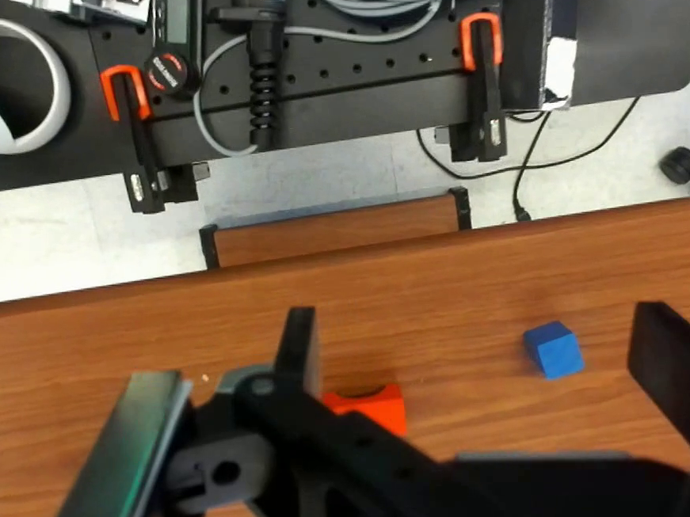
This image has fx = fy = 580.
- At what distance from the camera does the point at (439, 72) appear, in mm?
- 444 millimetres
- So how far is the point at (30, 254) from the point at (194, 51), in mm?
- 965 millimetres
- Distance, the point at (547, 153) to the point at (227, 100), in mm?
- 863 millimetres
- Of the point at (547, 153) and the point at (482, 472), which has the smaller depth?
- The point at (482, 472)
